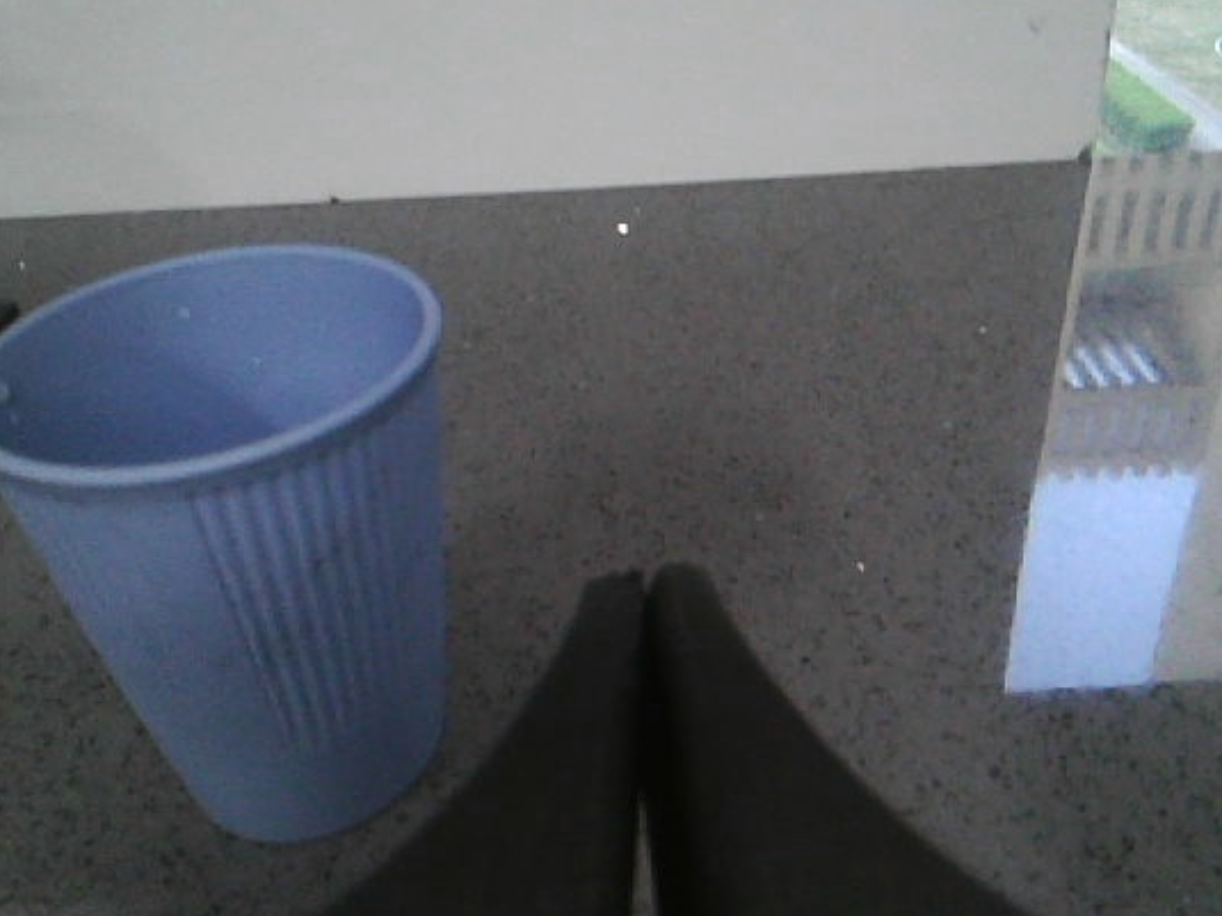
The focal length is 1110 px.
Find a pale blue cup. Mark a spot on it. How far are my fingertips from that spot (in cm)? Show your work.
Where the fingertips would meet: at (661, 654), depth ~ 11.7 cm
Pale blue cup: at (224, 515), depth ~ 17.5 cm
Forward = object depth - fingertip depth = 17.5 - 11.7 = 5.8 cm
Right of the fingertips ~ -6.8 cm
Down from the fingertips ~ -0.6 cm
Straight-line distance = sqrt(forward**2 + right**2 + down**2) = sqrt(5.8**2 + (-6.8)**2 + (-0.6)**2) = 9.0 cm
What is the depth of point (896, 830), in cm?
7.0
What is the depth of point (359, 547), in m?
0.194
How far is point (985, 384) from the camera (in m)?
0.374
